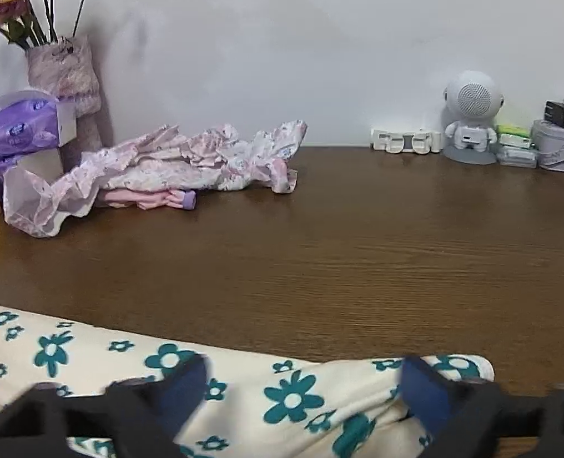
Depth reading at the spot at pixel (131, 159)? Report lengths in millimeters. Tell me briefly. -> 508 mm, roughly.
What's the camera's distance to the spot at pixel (416, 445)? Report lengths in millimeters. Tell me briefly. -> It's 153 mm away.
Less than 100 mm between the lens and the spot at pixel (517, 313)? -> Nope.
If I'm looking through this camera, how far away is the spot at pixel (463, 166)? Report lengths in millimeters. Tell me briefly. -> 529 mm.
How far is the spot at pixel (90, 59) from where the picture was taken? Report lengths in millimeters. Tell me briefly. -> About 652 mm from the camera.
Determine whether the spot at pixel (41, 244) or the spot at pixel (111, 174) is closer to the camera. Tell me briefly. -> Pretty sure it's the spot at pixel (41, 244).
How far is it from the spot at pixel (416, 445) over to the spot at pixel (463, 166)? Report lengths in millimeters. Tell me briefly. -> I get 459 mm.
